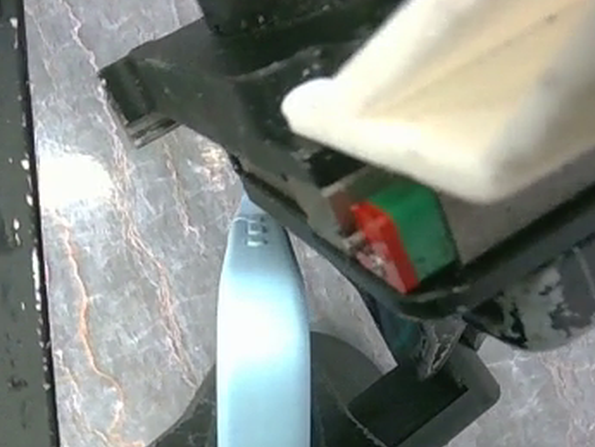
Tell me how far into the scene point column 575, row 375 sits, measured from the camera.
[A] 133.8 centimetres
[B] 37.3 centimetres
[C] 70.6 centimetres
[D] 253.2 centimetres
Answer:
[B]
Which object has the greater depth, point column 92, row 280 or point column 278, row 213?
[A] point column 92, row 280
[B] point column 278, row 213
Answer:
[A]
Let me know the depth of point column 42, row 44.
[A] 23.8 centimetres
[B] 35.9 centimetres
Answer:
[B]
